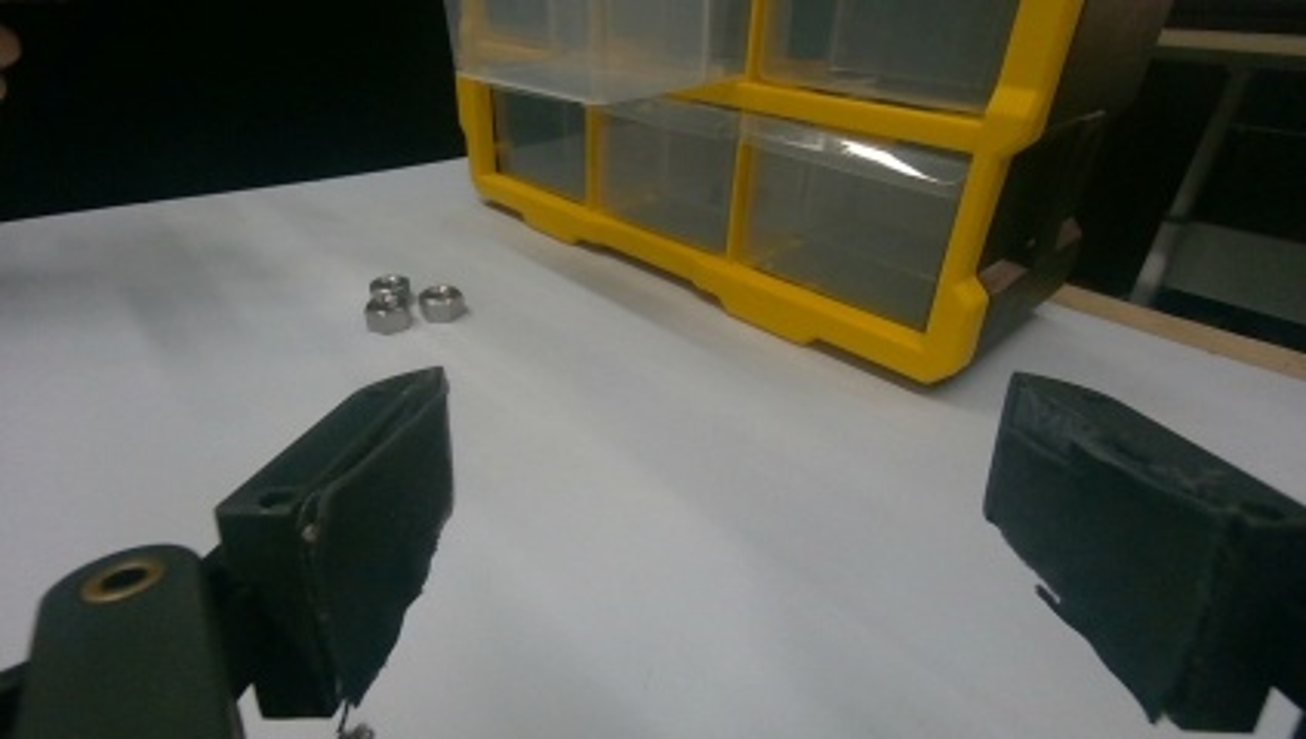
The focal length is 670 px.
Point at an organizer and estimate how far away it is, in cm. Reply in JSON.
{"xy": [845, 186], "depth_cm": 30.9}
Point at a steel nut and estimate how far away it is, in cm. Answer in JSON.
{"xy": [442, 300], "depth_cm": 35.7}
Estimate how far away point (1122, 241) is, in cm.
143.9
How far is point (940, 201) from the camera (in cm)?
28.0
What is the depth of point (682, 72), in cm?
30.7
